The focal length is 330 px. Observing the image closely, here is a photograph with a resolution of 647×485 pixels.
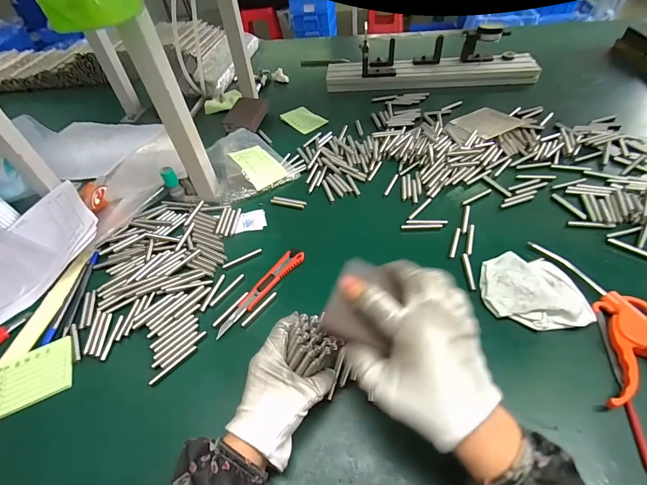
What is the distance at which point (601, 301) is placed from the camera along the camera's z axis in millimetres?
376

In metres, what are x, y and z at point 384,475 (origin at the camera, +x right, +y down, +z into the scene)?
(0.055, 0.208, 0.293)

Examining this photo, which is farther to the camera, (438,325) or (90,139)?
(90,139)

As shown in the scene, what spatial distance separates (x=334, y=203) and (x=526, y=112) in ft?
1.560

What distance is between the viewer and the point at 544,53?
80.2cm

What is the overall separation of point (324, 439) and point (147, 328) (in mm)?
254

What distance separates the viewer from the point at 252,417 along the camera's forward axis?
0.280 m

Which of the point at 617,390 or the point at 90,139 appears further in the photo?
the point at 90,139

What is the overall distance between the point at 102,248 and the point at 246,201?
0.760 feet

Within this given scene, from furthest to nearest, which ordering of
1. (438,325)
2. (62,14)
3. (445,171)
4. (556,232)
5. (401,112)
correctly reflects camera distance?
(401,112) > (445,171) > (556,232) > (62,14) > (438,325)

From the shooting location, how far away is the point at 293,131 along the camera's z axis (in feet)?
2.350

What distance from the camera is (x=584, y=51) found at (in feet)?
2.596

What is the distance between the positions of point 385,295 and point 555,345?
246mm

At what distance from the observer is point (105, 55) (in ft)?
2.370

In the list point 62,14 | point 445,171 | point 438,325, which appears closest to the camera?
point 438,325

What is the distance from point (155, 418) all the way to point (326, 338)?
211 mm

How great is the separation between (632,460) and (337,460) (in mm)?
257

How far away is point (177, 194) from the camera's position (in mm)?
574

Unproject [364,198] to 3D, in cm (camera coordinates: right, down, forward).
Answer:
(6.9, -7.4, 54.8)

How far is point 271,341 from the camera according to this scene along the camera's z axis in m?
0.311

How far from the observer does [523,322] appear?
37.3 centimetres

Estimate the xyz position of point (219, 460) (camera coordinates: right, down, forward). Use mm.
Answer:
(-83, 173, 260)
